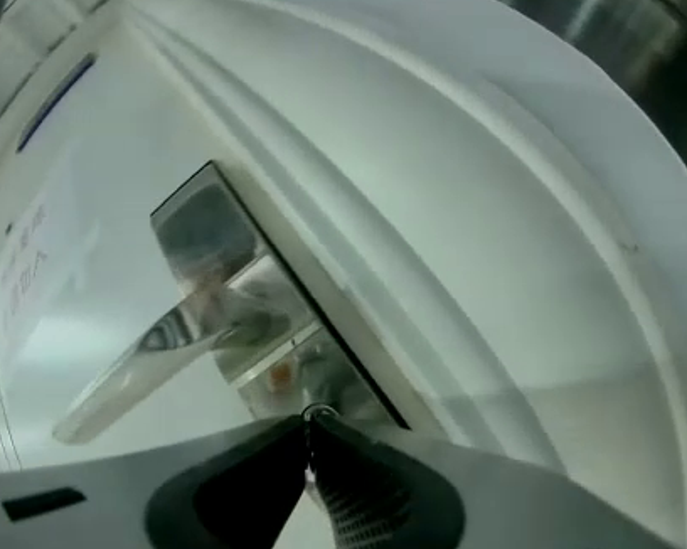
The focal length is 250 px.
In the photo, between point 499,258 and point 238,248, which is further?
point 238,248

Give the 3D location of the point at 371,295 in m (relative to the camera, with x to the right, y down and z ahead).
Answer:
(0.013, 0.010, 0.120)

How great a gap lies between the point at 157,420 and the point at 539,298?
240mm

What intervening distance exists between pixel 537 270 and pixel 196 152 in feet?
0.814

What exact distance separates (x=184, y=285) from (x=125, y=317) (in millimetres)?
72

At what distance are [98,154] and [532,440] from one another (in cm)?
46.7

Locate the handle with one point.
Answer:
(135, 373)

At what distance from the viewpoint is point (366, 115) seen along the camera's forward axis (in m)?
0.125

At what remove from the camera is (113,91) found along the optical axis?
0.835ft

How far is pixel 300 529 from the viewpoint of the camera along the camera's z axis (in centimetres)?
11.1

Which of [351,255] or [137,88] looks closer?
[351,255]

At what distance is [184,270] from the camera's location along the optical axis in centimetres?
15.6

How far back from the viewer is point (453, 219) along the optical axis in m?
0.109

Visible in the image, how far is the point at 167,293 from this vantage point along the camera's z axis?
15.9cm

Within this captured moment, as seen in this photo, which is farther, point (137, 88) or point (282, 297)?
point (137, 88)

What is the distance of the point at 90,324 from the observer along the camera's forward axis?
0.163 metres

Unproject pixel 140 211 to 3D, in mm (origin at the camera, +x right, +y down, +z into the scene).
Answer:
(-177, -60, 182)

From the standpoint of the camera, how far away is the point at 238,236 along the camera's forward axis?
15.3 centimetres
